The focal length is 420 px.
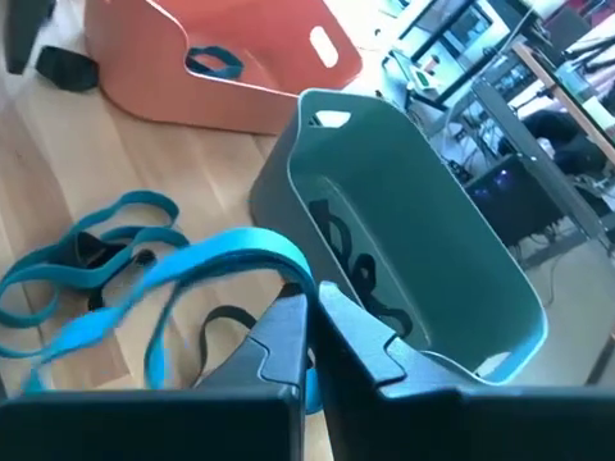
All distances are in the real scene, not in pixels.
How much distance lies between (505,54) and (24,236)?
11.248ft

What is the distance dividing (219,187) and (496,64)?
10.750 ft

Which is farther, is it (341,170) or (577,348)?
(577,348)

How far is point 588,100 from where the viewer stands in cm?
271.9

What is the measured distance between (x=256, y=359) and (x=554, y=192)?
291.7cm

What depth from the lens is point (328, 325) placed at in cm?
8.3

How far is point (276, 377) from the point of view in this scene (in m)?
0.06

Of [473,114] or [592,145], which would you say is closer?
[592,145]

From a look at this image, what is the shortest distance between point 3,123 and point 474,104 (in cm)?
346.6

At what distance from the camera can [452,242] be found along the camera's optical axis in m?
0.45

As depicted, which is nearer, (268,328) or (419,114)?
(268,328)

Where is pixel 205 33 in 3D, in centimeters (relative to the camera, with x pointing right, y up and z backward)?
(-12.9, 24.8, -51.3)

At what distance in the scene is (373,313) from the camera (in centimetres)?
41.3

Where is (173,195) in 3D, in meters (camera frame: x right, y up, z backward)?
(-0.119, 0.031, -0.359)

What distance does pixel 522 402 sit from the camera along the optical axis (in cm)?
3.6

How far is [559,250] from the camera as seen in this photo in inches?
115.62

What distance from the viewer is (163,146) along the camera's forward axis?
383mm

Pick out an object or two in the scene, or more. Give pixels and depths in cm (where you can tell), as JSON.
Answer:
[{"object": "blue rubber band", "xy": [228, 250]}, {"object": "slate basket", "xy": [422, 275], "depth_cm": 46.7}]
